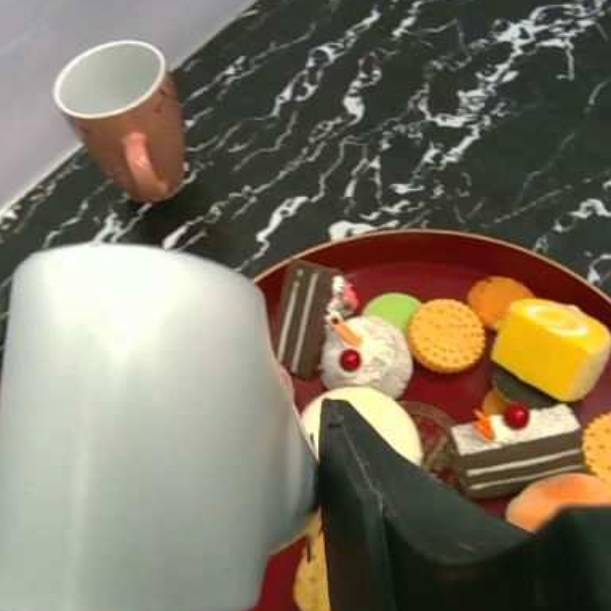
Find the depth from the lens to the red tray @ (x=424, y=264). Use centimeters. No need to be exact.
around 47 cm
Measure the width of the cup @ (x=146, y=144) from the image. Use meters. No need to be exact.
around 0.07 m
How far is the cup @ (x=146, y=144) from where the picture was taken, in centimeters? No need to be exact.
around 49 cm
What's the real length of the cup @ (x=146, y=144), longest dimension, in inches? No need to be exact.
around 5 in
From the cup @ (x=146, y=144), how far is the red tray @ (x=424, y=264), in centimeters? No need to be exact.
around 21 cm
